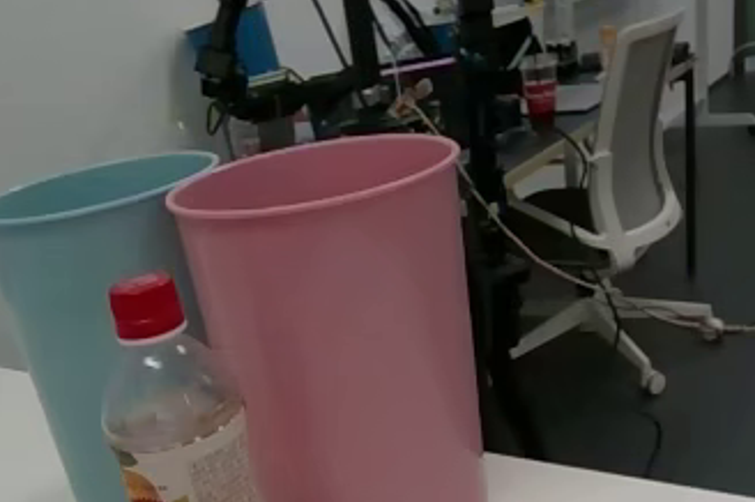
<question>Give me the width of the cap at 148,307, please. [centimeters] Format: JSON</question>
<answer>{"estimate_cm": 3.0}</answer>
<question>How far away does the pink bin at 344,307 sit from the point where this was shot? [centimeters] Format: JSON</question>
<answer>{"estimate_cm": 45.4}</answer>
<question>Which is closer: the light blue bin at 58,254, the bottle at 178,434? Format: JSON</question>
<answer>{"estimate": "bottle"}</answer>
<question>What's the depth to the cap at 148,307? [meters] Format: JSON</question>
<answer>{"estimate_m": 0.401}</answer>
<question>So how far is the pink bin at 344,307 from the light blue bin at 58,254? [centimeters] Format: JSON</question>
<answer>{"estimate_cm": 18.4}</answer>
